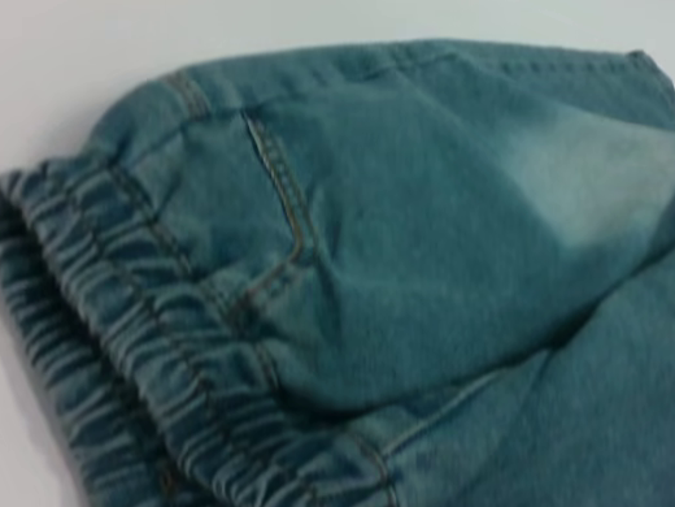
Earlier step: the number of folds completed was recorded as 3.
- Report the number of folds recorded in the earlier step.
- The earlier step recorded 3 folds.
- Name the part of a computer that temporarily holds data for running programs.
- RAM
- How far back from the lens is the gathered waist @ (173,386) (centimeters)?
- approx. 23.7 cm
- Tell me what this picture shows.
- A pair of blue denim pants with an elastic waistband and a faded patch lies on a plain white surface.
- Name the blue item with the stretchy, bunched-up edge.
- A pair of denim pants
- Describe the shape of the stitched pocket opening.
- The pocket opening is angled, with a bend like a letter L.
